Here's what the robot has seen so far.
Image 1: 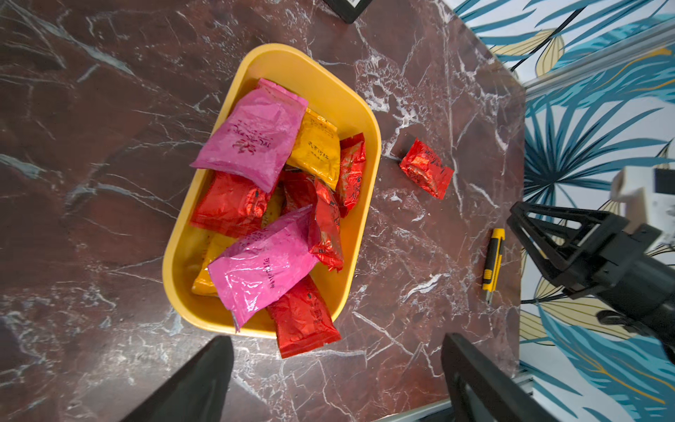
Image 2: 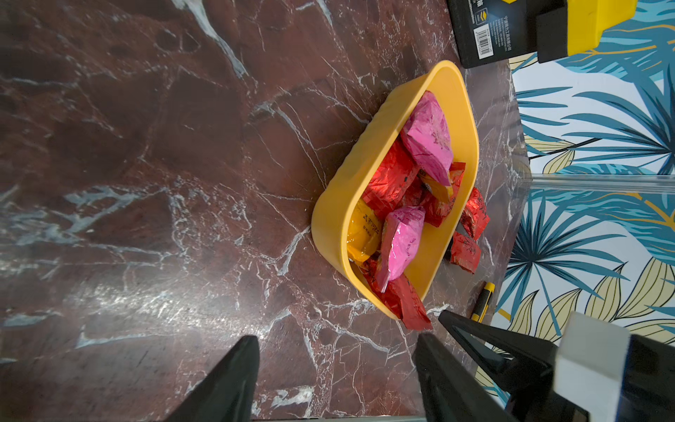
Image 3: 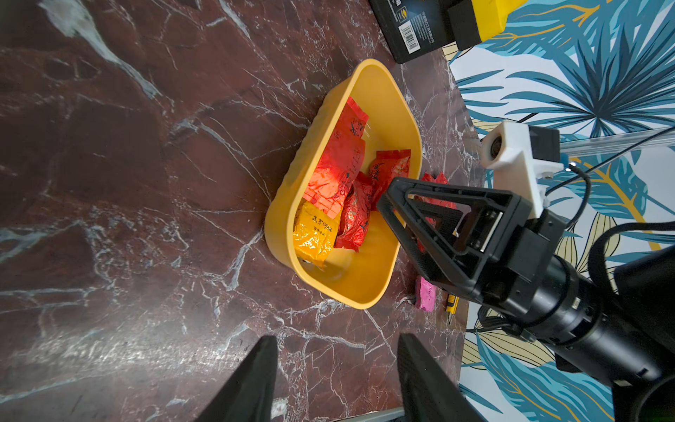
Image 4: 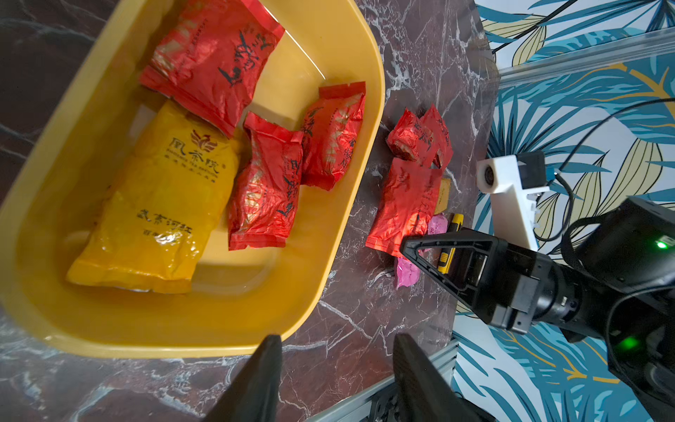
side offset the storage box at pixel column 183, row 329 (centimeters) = left 8.9
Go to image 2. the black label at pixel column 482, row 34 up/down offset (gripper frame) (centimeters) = up 14.6
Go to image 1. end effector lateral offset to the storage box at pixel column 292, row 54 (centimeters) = left 4.2
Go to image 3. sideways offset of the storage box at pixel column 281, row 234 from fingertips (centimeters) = left 4.5
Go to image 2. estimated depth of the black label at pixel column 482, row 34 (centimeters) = 33.7
